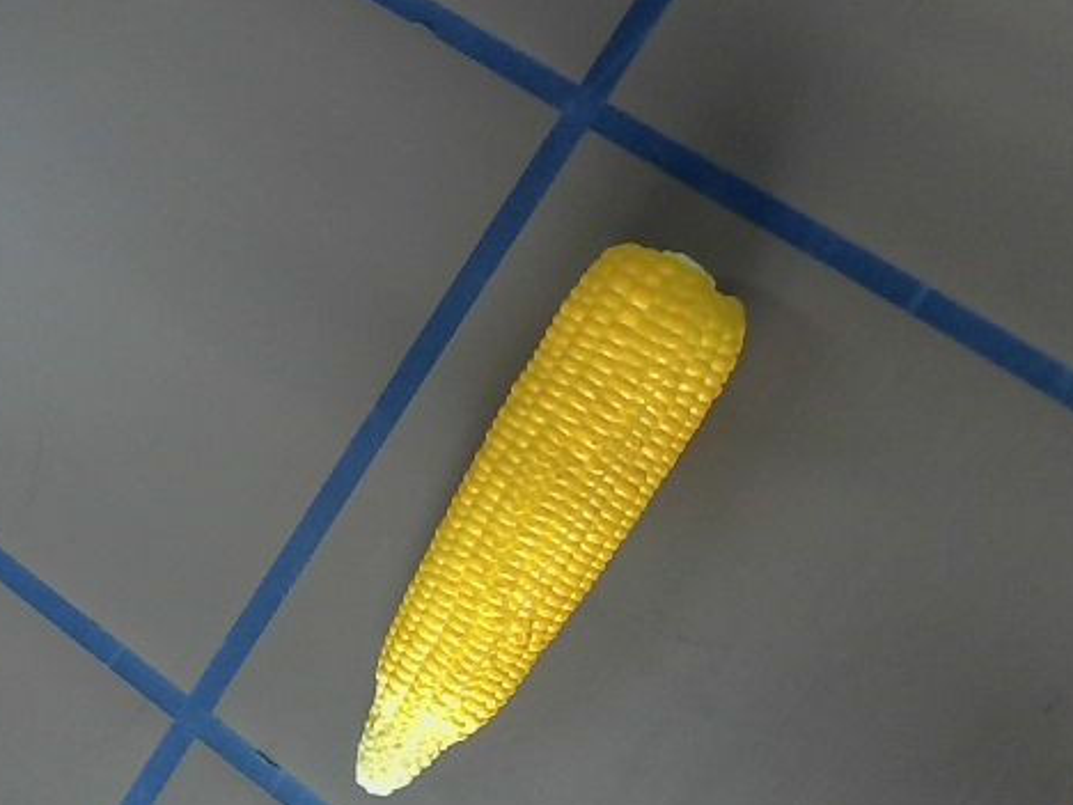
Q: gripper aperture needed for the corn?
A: 4.7 centimeters.
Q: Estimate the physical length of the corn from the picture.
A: 18.1 centimeters.
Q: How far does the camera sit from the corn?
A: 28.8 centimeters.
